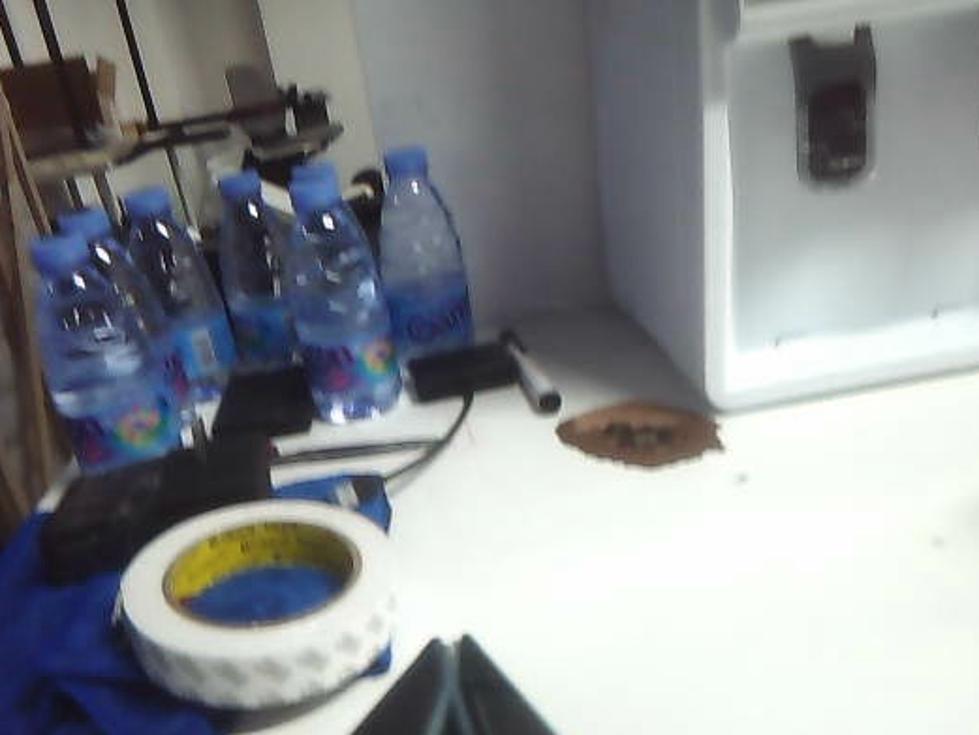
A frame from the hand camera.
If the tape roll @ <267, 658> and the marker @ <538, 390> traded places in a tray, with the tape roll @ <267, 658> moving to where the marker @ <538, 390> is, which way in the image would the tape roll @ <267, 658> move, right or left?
right
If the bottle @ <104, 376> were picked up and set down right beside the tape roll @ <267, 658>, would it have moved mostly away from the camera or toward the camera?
toward the camera
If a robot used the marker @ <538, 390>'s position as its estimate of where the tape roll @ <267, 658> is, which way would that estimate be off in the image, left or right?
right
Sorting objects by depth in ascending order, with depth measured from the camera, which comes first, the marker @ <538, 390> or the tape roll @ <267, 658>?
the tape roll
